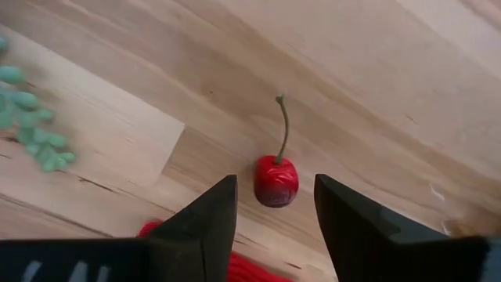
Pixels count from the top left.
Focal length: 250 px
Gripper needs to face the stem. What's the shift across and up/down?
1. left 0.001 m; down 0.035 m
2. left 0.001 m; up 0.035 m
2
How much farther forward along the approach axis is the stem than the fingertips?
0.009 m
